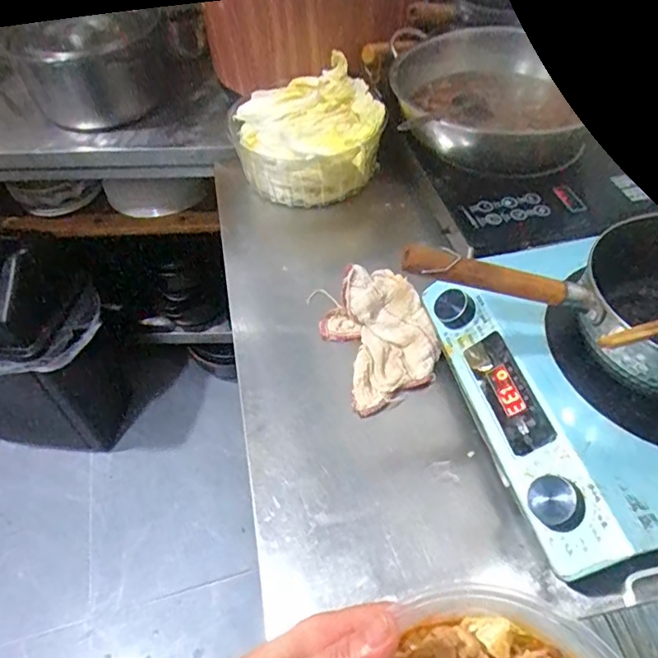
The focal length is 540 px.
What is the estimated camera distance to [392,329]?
609 mm

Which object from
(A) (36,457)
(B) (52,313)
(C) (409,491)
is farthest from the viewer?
(A) (36,457)

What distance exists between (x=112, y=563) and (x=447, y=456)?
1.20 meters

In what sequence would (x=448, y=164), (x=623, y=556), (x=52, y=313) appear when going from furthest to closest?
(x=52, y=313) → (x=448, y=164) → (x=623, y=556)

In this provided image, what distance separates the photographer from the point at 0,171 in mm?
1284

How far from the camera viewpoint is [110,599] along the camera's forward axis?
130.7 cm

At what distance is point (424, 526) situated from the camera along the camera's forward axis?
48.8cm

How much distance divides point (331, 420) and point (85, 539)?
1.22 m

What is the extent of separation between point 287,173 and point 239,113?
0.16 metres

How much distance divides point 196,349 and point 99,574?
636mm

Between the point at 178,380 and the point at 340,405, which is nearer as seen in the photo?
the point at 340,405

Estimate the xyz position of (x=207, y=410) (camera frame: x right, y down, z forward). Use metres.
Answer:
(-0.355, 0.239, 1.576)

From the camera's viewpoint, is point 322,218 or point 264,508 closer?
point 264,508

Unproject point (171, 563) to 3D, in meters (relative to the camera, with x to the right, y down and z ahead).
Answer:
(-0.391, 0.581, 1.339)

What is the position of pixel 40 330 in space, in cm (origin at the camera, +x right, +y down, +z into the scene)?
(-68.0, 0.3, 127.2)

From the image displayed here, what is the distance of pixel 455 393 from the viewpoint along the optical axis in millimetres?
566

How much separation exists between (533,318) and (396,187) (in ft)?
1.02

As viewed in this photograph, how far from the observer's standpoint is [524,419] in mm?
493

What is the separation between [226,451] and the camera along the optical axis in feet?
4.82

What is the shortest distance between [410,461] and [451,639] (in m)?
0.26

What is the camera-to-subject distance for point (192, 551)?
1.35 m

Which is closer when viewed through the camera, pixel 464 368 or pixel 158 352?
pixel 464 368

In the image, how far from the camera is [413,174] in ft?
2.50
